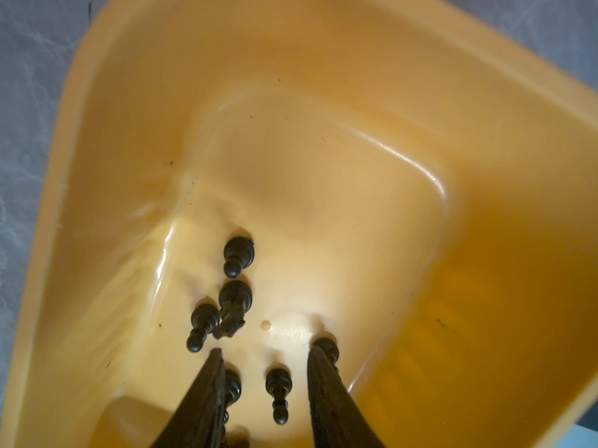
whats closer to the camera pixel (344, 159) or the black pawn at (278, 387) Pixel (344, 159), it seems.
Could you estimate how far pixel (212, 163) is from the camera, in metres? Roughly 0.118 metres from the viewpoint.
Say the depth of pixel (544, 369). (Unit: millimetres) Depth: 95 millimetres.
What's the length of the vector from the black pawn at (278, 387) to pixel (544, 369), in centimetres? Roughly 11.4 centimetres in a straight line.
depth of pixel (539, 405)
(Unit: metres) It's roughly 0.093 metres from the lens.
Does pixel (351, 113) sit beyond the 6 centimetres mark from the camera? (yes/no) Yes
